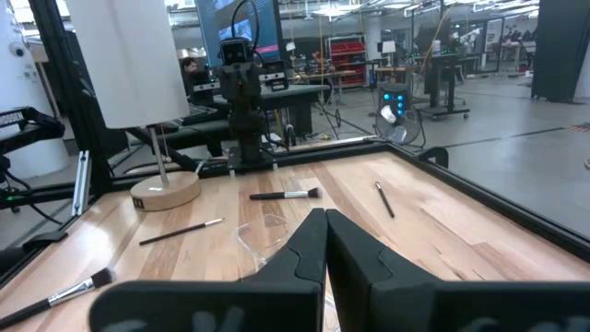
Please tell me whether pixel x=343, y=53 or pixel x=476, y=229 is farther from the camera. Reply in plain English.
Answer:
As for pixel x=343, y=53 and pixel x=476, y=229, the farther away is pixel x=343, y=53.
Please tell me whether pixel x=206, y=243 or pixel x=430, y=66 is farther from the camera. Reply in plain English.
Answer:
As for pixel x=206, y=243 and pixel x=430, y=66, the farther away is pixel x=430, y=66.
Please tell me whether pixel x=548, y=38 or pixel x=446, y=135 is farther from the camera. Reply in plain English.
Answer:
As for pixel x=548, y=38 and pixel x=446, y=135, the farther away is pixel x=548, y=38.
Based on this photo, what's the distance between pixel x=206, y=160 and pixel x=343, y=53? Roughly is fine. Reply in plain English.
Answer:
The estimated distance from pixel x=343, y=53 to pixel x=206, y=160 is 14 feet.
